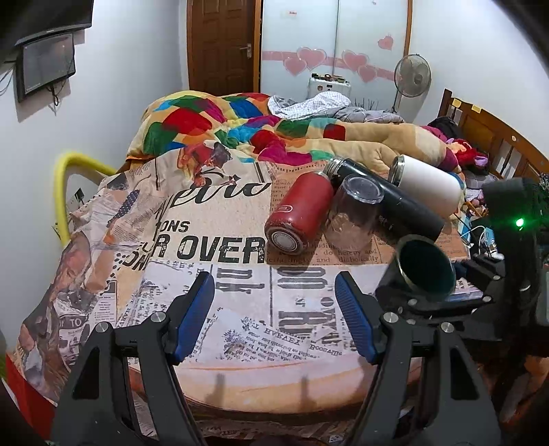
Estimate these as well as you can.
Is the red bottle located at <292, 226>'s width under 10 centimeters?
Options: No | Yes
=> Yes
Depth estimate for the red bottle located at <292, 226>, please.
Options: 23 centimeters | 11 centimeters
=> 23 centimeters
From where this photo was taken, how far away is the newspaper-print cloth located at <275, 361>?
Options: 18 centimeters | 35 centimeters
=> 18 centimeters
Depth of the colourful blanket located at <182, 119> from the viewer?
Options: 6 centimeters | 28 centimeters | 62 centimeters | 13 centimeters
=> 62 centimeters
